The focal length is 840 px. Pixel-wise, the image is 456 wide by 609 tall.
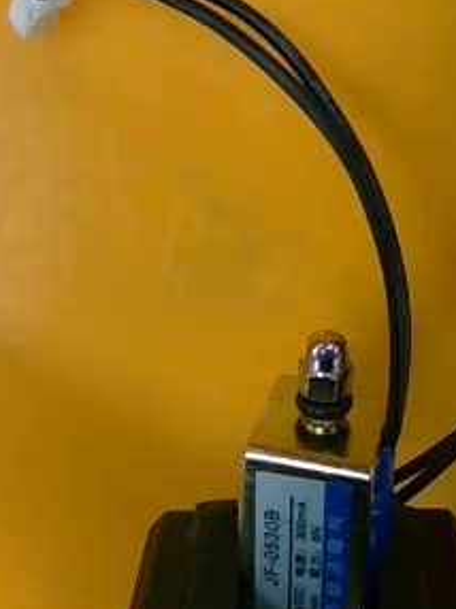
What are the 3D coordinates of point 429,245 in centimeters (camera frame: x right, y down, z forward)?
(2.6, -0.8, 10.9)

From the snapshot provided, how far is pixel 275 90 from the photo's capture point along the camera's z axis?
0.338 ft

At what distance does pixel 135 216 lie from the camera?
114mm

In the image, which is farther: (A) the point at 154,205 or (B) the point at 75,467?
(B) the point at 75,467

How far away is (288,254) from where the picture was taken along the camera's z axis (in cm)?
11.3

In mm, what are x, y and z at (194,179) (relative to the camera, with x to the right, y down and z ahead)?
(-4, -16, 110)

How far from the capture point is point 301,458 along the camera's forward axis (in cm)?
9.6

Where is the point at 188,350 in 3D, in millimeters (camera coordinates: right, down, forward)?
(-5, 6, 122)

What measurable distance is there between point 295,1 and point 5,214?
1.94 inches

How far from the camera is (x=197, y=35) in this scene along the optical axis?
101 millimetres

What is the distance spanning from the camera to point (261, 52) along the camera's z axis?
99 millimetres

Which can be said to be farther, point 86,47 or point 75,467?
point 75,467

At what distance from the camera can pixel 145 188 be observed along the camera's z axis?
0.11m

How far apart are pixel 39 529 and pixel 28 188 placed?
0.183 ft

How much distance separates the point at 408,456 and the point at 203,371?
0.104ft

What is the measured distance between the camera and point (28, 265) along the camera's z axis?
12.0 cm

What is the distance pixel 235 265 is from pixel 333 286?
0.044ft

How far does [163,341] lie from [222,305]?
0.01 m

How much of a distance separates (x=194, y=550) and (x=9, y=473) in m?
0.04

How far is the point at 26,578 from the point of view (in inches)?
5.71
